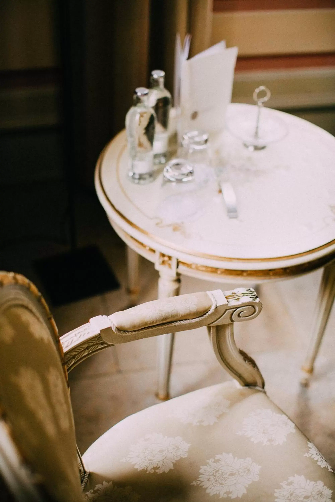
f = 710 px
Operator: How far away from the viewer does the padded arm cushion seen at (162, 311) sit in feet? Tell me briefly.
Robot: The camera is 4.3 ft from the padded arm cushion seen at (162, 311).
Operator: From this vantage point, how far off is the glass bottle seen at (140, 137) in feet? Tell me briefly.
Robot: I'd estimate 5.4 ft.
Operator: Of the chair armrest and the spot at (273, 194), which sits deeper in the scene? Tell me briefly.
Robot: My answer is the spot at (273, 194).
